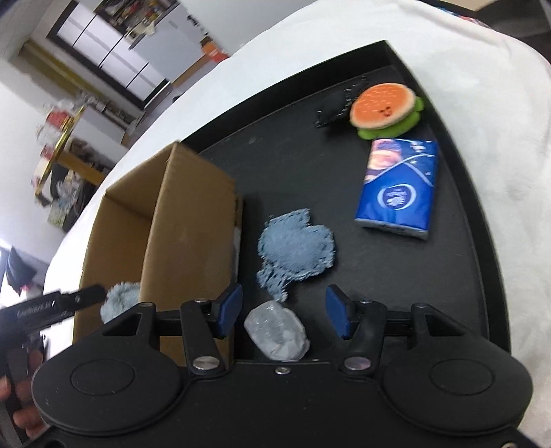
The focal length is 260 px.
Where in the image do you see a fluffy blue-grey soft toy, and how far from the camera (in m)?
(119, 300), 0.175 m

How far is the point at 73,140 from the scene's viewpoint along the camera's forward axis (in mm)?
1151

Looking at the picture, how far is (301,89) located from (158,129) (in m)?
0.455

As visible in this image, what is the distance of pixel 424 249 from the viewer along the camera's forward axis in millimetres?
151

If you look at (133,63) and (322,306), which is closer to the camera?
(322,306)

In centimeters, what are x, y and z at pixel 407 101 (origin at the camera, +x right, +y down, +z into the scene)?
(9.6, -9.7, 16.4)

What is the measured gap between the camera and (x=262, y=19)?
3.641 ft

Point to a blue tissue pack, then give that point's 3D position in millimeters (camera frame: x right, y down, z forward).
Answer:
(399, 190), at (77, -24, 154)

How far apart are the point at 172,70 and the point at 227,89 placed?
237.2 cm

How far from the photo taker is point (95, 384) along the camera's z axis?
3.9 cm

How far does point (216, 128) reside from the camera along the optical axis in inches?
11.99

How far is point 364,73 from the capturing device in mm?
233

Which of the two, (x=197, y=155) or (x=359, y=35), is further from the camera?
(x=359, y=35)

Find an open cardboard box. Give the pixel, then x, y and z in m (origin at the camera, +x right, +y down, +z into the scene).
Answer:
(165, 224), at (-0.077, -0.002, 0.157)

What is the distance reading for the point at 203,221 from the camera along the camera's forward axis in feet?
0.614

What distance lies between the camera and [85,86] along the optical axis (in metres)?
2.084

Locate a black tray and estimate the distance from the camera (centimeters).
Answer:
(344, 172), 20.5 centimeters

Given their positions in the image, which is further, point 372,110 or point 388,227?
point 372,110

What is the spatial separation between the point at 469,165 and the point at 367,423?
182 mm

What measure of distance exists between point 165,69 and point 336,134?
2.688 metres

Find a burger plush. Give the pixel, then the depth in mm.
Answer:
(386, 107), 171 mm

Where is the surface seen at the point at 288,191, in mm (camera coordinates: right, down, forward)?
(5, -32, 228)
